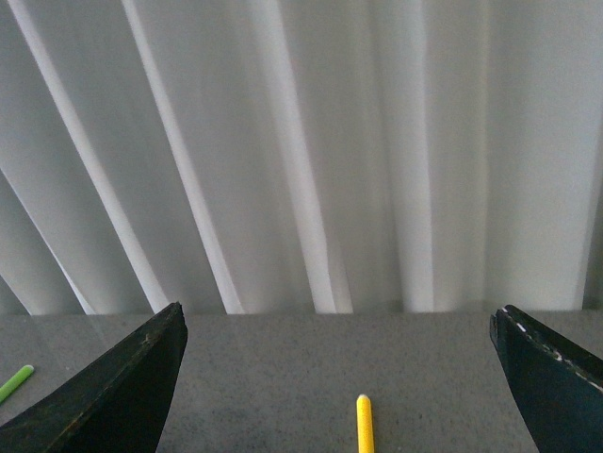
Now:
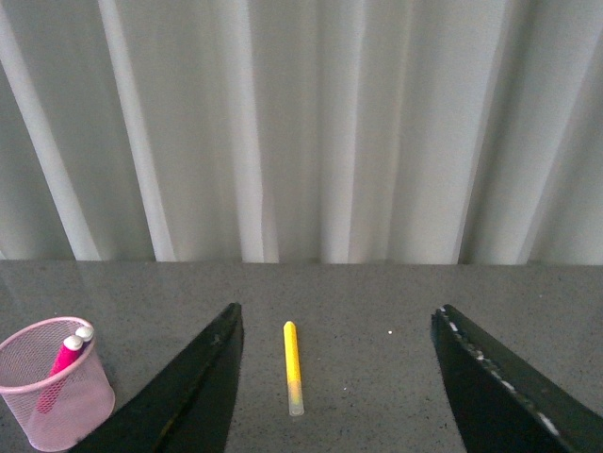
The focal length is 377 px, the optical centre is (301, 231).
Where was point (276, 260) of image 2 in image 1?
[350, 309]
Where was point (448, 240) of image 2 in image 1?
[567, 280]
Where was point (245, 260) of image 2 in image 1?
[317, 310]
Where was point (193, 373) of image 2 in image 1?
on the gripper
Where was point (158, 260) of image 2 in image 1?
[227, 312]
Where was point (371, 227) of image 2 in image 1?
[461, 268]
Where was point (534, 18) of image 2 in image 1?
out of view
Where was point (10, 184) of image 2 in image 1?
[92, 245]
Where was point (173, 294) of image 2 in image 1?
[239, 354]
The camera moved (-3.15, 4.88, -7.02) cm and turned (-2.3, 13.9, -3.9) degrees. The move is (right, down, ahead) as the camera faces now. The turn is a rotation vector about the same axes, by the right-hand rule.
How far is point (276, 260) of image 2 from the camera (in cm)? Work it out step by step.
Match in image 1: (350, 309)
Lens distortion: small
Corrected for the turn = (350, 309) rotated by (2.3, -13.9, 3.9) degrees = (253, 293)
Shift in y = 293 - 260 = 33 px
Pixels from centre = 293 - 231 = 62 px
Depth = (focal length * move down - pixels from centre * move ahead) / shift = (377 * 4.88 - 62 * (-7.02)) / 33 = (1839.76 - (-435.24)) / 33 = 2275 / 33 = 68.9 cm
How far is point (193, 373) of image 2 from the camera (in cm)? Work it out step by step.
Match in image 1: it moves with the camera, so can't triangulate
Estimated depth ≈ 7.2 cm
